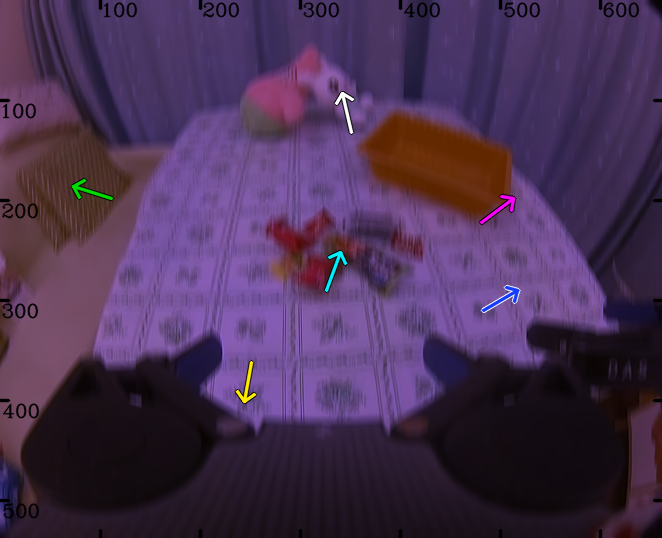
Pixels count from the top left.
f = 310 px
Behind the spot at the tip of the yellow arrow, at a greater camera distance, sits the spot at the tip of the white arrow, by 326 mm.
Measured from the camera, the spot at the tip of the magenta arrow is 526 mm away.
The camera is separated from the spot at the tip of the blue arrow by 385 mm.
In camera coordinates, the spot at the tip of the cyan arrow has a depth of 411 mm.
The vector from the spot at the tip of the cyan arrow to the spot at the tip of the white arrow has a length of 429 mm.
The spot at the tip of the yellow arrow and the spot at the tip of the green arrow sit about 1132 mm from each other.
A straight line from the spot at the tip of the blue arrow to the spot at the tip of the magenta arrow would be 242 mm long.
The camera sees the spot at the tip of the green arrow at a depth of 871 mm.
